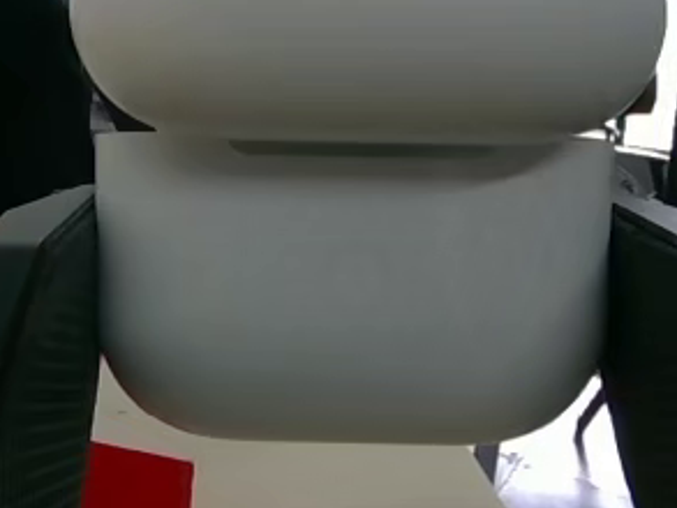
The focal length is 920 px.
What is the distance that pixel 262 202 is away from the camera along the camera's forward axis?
86mm

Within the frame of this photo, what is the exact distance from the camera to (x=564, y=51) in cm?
7.5

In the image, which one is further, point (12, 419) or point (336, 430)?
point (336, 430)

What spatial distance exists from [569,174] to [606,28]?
1.5cm

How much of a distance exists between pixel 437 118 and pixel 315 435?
0.113ft

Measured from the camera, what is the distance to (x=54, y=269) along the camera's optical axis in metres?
0.076

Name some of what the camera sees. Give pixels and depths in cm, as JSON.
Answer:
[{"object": "case", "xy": [354, 299], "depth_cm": 8.6}]

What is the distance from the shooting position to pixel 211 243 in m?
0.085

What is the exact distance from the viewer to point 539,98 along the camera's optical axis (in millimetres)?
77

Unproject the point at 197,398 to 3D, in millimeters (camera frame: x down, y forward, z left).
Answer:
(14, 89, 14)

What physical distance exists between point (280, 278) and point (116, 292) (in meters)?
0.016

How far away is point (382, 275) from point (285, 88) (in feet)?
0.066

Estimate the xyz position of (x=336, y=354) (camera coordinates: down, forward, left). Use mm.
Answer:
(9, 87, 0)

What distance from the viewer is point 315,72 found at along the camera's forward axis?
0.251 feet

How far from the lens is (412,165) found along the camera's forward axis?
0.280 ft

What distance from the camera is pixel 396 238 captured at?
3.37 inches
